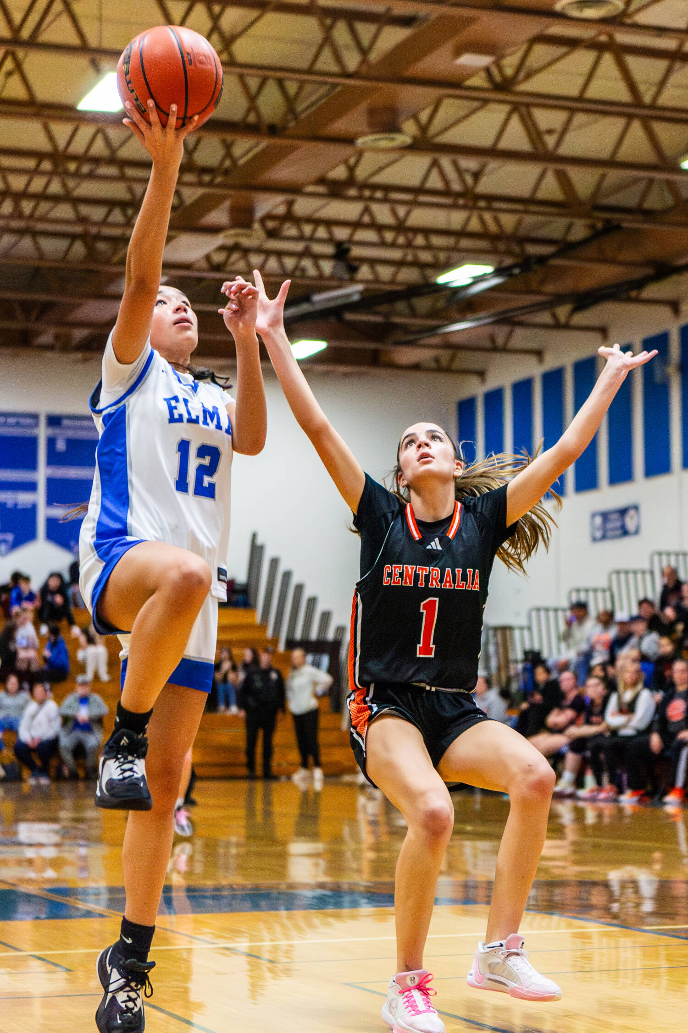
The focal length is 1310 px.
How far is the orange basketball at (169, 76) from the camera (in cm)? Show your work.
Endpoints: (116, 76), (223, 76)
Physical size ≈ 27.2 cm
Size in the image = 223 - 116 = 107 px
Distance = focal length × physical size / size in the image = 1310 × 27.2 / 107 = 333.0 cm
